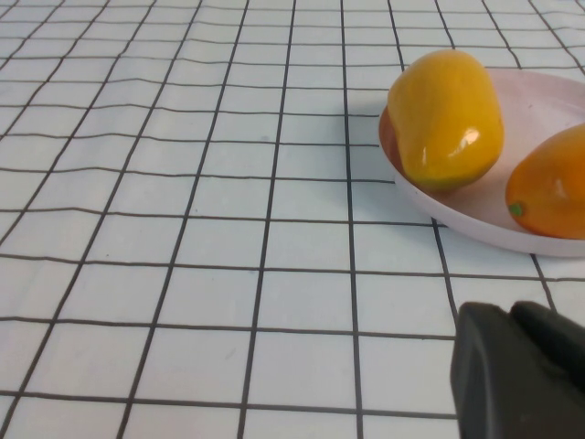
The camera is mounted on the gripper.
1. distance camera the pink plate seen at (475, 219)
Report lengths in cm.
27.8 centimeters
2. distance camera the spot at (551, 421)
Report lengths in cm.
6.8 centimeters
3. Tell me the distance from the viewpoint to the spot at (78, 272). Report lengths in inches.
11.2 inches
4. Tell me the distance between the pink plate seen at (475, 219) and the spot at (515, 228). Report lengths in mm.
35 millimeters
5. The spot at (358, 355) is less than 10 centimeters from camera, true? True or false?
false
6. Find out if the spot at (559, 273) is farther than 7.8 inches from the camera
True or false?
true
